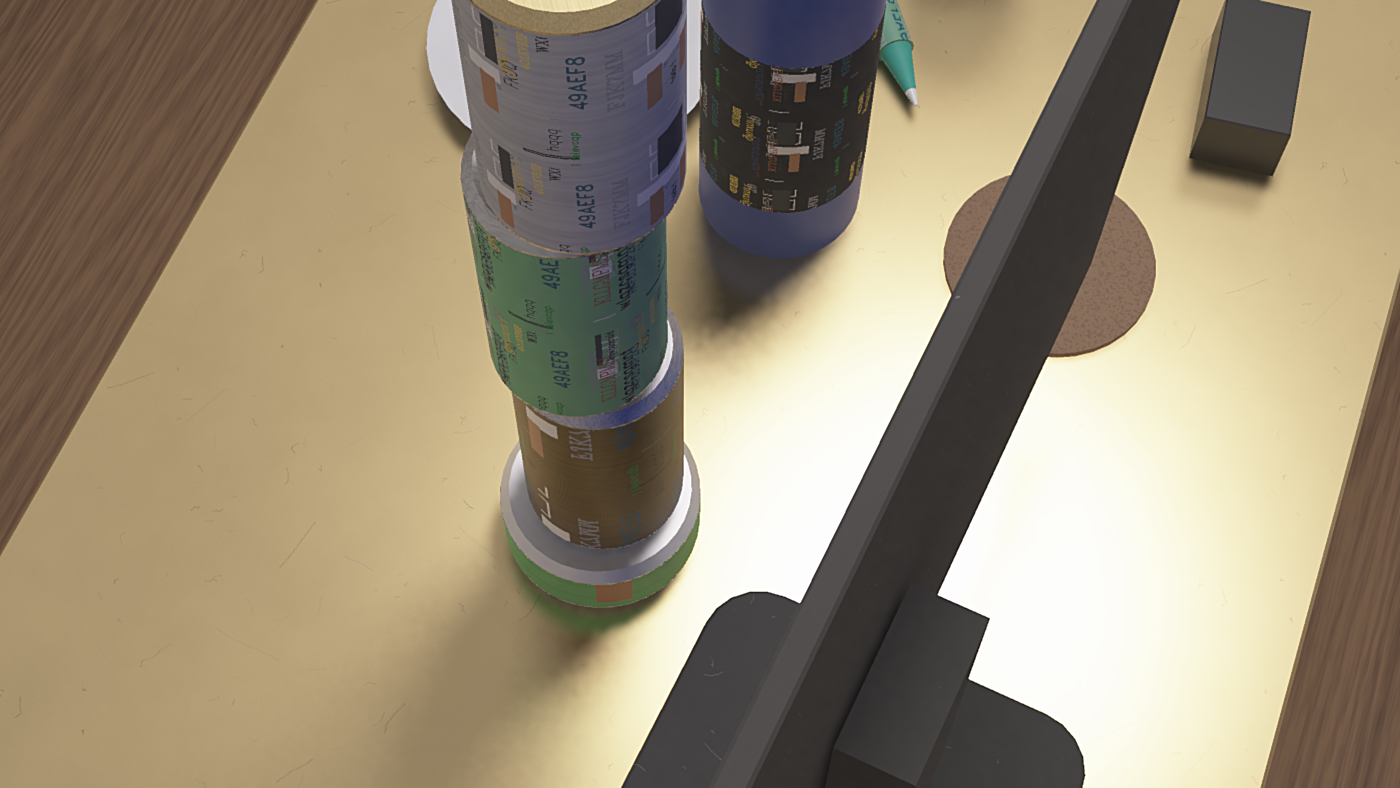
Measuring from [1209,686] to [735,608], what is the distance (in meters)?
0.202

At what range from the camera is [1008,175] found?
3.307ft

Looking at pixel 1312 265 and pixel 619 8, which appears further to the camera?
pixel 1312 265

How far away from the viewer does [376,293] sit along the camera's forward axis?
3.219 feet

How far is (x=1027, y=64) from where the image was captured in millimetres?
1042

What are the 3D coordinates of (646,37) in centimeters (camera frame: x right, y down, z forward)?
(-1.4, -9.6, 57.7)

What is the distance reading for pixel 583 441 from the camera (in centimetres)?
79.1

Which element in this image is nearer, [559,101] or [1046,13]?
[559,101]

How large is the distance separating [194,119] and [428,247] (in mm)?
976

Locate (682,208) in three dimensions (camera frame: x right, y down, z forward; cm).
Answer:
(-0.8, -8.7, 100.3)

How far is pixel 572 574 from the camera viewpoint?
88.4cm

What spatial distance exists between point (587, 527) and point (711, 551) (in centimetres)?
8.1

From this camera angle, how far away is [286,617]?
91.0 cm

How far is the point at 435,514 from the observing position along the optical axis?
93.2cm

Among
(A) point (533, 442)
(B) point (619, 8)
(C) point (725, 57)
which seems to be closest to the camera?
(B) point (619, 8)

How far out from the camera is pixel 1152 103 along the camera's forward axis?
103.2cm

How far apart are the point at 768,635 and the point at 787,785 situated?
374 millimetres
